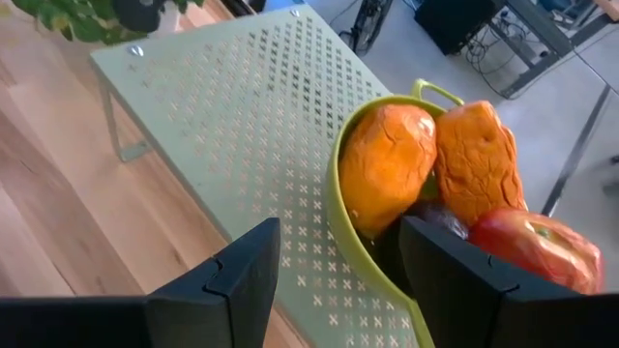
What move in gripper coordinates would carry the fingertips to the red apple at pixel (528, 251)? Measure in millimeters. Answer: right by 81; down by 23; forward by 18
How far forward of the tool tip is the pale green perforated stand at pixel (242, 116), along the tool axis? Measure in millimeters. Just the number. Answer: 151
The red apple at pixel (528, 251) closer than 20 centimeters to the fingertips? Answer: yes
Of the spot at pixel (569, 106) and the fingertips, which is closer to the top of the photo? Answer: the spot at pixel (569, 106)
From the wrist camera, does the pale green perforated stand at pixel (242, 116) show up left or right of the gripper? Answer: left
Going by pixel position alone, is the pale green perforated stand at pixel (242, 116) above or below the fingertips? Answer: above
